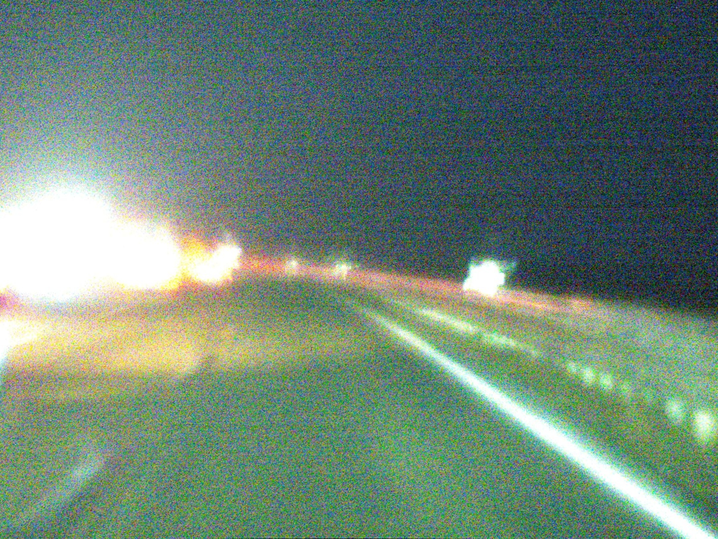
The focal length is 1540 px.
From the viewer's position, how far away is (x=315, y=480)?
10.8 metres

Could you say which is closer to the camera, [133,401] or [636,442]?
[636,442]

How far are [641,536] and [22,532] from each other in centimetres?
346

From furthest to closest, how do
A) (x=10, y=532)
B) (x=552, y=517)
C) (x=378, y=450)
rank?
1. (x=378, y=450)
2. (x=552, y=517)
3. (x=10, y=532)

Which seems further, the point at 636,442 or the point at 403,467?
the point at 636,442

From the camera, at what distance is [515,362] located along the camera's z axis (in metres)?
21.0

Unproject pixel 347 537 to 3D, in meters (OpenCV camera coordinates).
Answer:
(-0.06, 1.47, 8.52)

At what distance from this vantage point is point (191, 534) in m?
8.51

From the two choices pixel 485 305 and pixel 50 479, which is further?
pixel 485 305

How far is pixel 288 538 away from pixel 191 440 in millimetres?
4361

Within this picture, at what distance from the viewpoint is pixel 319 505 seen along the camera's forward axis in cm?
934

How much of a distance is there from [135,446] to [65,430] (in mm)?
1360

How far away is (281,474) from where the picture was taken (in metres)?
10.8

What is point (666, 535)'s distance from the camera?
358 inches

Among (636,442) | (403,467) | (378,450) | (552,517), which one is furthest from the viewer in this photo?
(636,442)

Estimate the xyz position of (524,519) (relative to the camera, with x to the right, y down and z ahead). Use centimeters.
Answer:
(98, 147, 914)

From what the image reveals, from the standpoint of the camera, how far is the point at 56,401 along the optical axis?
15.8 meters

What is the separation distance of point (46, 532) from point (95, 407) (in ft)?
23.0

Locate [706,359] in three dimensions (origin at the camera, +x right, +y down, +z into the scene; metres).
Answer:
(2.78, 0.71, 12.35)

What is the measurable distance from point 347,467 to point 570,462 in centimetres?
175

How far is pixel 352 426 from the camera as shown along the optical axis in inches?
554

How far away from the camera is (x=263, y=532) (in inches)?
339

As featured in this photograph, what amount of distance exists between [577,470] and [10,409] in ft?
20.0
